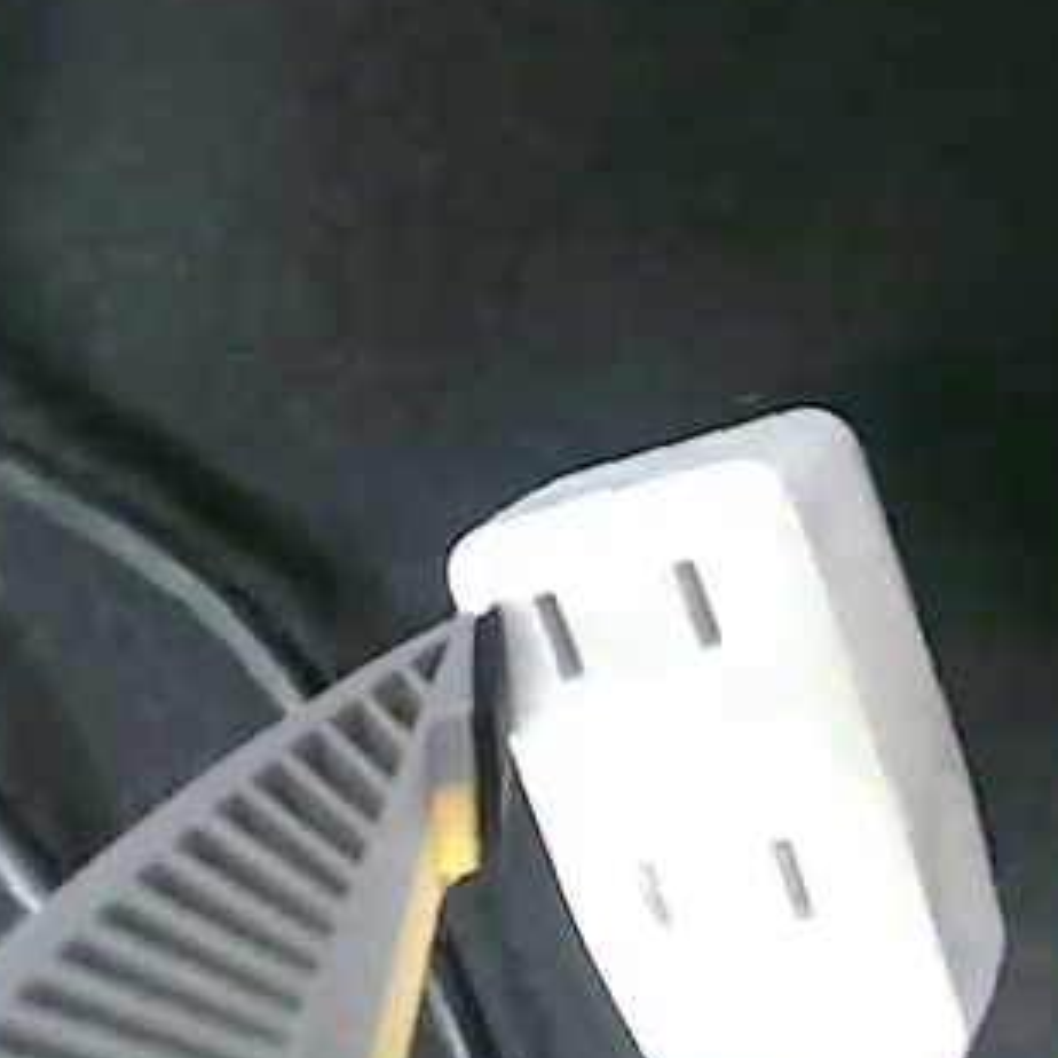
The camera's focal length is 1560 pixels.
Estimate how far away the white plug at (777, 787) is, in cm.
12.3
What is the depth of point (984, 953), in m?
0.120
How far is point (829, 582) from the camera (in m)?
0.109
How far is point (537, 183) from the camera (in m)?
0.131
